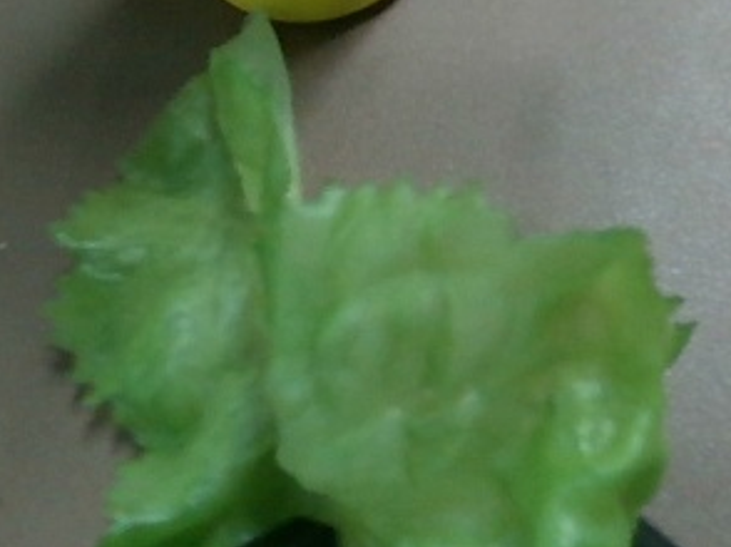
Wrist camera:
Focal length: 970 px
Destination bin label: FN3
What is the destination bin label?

FN3

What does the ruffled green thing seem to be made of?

Leafy plant material, like lettuce

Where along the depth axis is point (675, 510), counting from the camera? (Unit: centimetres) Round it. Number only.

14

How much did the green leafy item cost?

Can't tell from the photo

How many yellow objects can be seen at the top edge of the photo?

There is one yellow object.

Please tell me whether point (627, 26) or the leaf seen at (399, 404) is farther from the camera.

point (627, 26)

